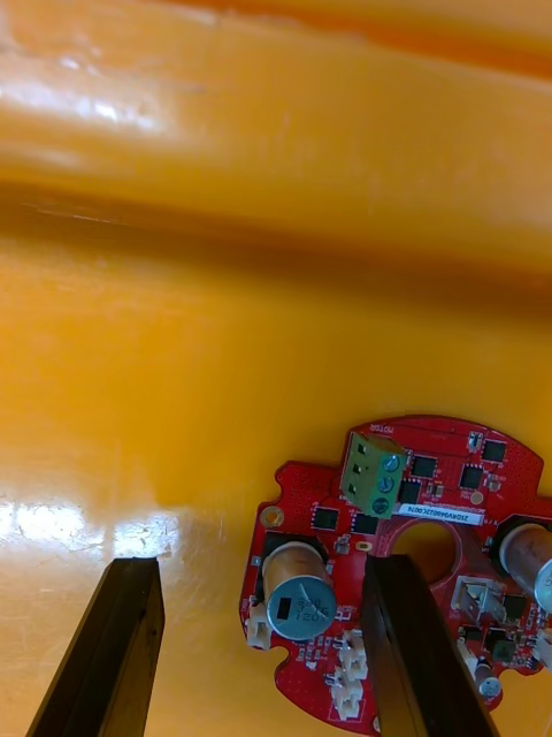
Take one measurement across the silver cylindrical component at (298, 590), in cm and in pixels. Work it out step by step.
Physical size ≈ 1.5 cm
Edges: (264, 595), (331, 586)
Size in pixels = √((331 − 264)² + (595 − 586)²) = 68 px
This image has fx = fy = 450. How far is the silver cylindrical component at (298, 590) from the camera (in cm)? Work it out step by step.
Depth = focal length × physical size ÷ size in pixels = 450 × 1.5 ÷ 68 = 9.9 cm
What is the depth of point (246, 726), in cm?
14.2
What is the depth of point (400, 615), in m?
0.083
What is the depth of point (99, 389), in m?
0.111
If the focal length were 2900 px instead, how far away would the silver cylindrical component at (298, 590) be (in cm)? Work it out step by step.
Depth = focal length × physical size ÷ size in pixels = 2900 × 1.5 ÷ 68 = 64.0 cm
